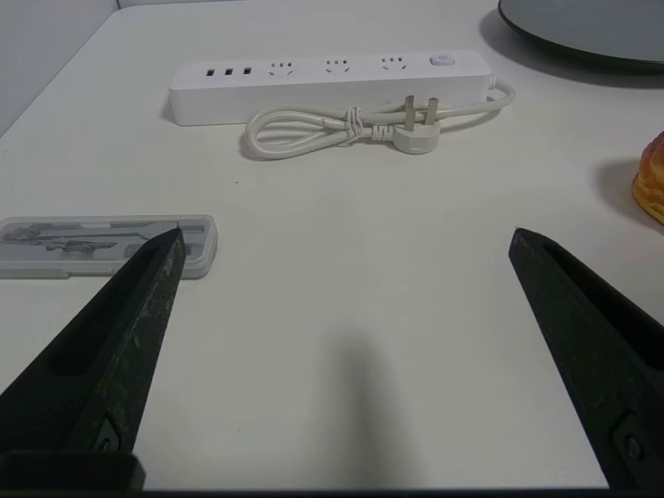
Prompt: Given the point at column 528, row 209 and the point at column 176, row 470, return the one closer to the camera.
Response: the point at column 176, row 470

Prompt: Is the point at column 380, row 375 less than 8 centimeters from the camera?
Response: no

Prompt: What's the front-to-back distance from the point at column 589, row 328 to the point at column 425, row 385, relative to the camera (cm)? Round it.
Response: 10 centimeters

Prompt: Find the distance between the point at column 593, row 102 and the camera. In cm, please. Round it.
Response: 35 centimeters

Prompt: What's the camera depth reading for the point at column 480, row 70 (cm)? Round it.
Response: 33 centimeters

